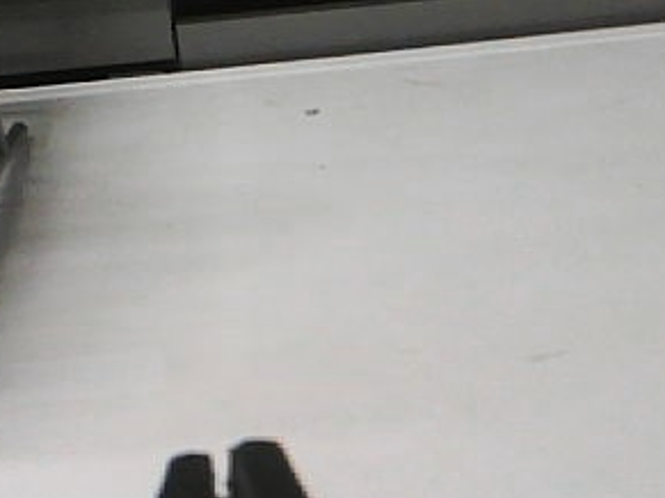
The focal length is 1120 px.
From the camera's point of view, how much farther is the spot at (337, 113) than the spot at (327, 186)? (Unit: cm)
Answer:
8.6cm
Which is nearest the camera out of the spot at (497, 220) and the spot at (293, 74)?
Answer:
the spot at (497, 220)
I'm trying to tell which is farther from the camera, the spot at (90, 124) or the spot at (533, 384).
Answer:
the spot at (90, 124)
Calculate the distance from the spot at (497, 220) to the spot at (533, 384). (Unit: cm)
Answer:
13.0cm
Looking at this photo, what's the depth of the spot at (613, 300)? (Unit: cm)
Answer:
46.6cm
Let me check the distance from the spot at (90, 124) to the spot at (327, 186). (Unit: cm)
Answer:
17.9cm
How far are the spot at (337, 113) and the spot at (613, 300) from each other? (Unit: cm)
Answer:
24.5cm
